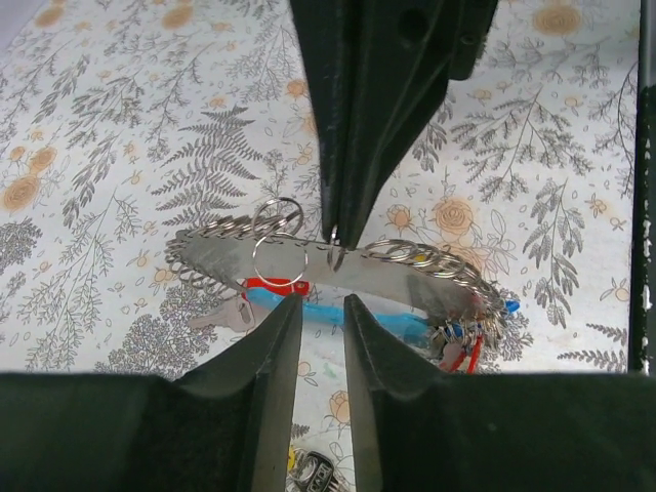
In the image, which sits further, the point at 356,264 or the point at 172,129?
the point at 172,129

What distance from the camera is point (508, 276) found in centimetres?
26.4

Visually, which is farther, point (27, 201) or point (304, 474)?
point (27, 201)

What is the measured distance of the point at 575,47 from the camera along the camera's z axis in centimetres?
33.4

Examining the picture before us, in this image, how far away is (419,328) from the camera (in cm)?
25.2

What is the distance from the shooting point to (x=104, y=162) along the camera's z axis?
1.256ft

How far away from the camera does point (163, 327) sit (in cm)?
29.6

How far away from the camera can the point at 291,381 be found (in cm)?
11.2

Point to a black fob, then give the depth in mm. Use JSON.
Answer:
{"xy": [318, 470], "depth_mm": 236}

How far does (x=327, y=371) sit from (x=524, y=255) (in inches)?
6.00

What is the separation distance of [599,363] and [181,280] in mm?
287

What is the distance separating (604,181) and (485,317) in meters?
0.164

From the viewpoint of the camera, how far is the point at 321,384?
10.11 inches

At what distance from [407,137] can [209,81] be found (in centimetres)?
31.3

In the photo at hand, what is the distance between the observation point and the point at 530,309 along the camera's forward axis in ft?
0.826

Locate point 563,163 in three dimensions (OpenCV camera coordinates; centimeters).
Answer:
(17.1, -6.4, 29.0)

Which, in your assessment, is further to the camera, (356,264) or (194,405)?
(356,264)

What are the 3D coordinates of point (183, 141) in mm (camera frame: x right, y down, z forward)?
(-138, -103, 374)

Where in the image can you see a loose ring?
(279, 261)
